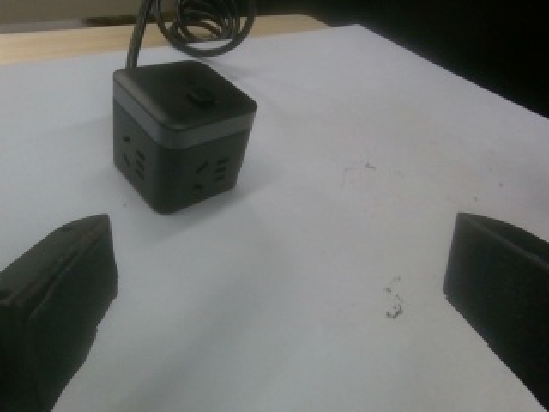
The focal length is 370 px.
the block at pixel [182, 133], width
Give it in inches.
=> Probably around 2.9 in.
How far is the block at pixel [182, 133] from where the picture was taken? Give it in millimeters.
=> Approximately 170 mm.
